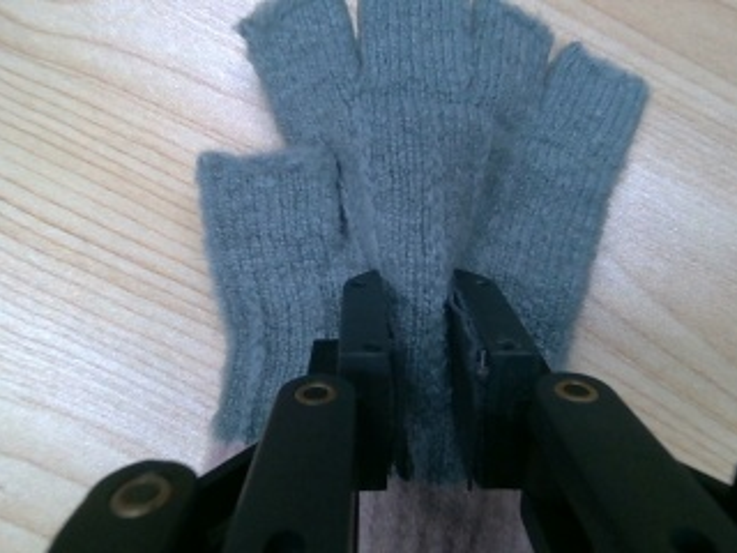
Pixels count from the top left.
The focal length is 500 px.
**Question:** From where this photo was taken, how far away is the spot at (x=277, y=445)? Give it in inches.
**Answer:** The spot at (x=277, y=445) sits about 2.4 in away.

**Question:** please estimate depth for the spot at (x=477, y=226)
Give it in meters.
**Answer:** The camera is 0.099 m from the spot at (x=477, y=226).

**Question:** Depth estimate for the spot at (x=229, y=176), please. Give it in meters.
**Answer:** That's 0.098 m.

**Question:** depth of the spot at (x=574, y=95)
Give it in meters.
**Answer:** About 0.099 m.

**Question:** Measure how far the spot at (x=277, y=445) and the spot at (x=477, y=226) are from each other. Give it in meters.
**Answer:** Close to 0.059 m.

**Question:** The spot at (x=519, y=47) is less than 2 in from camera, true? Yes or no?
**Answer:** no

